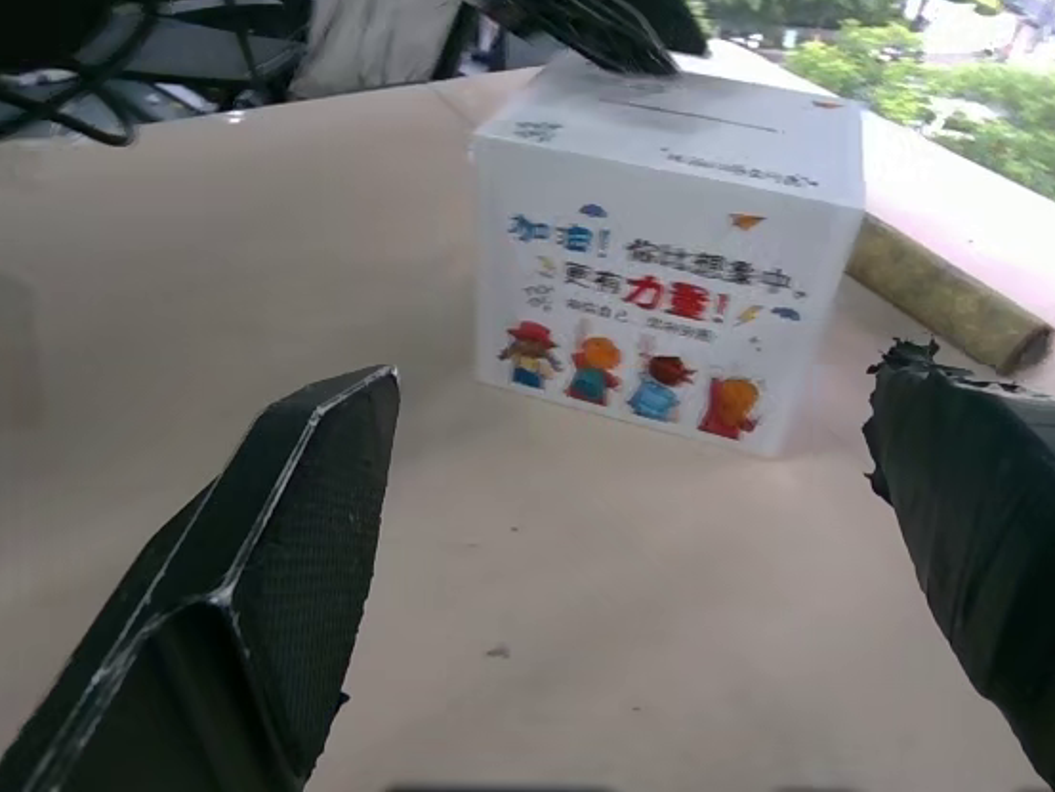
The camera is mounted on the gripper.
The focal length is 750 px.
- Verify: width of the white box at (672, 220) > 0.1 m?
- yes
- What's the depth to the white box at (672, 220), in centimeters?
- about 31.4 cm
